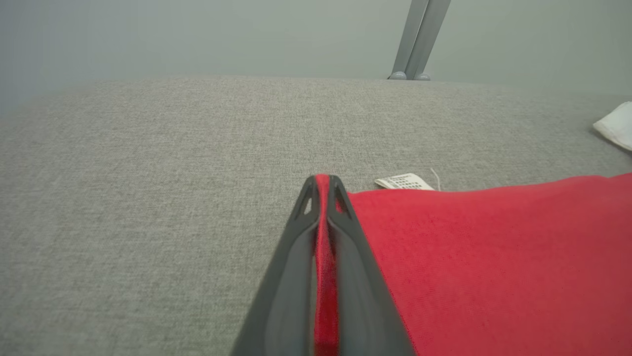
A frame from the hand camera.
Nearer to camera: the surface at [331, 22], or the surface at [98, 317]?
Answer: The surface at [98, 317].
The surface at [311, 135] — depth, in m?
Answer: 0.175 m.
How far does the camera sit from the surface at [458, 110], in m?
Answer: 0.211 m.
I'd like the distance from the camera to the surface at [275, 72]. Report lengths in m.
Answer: 0.514 m.
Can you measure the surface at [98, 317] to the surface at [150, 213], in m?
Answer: 0.050 m.
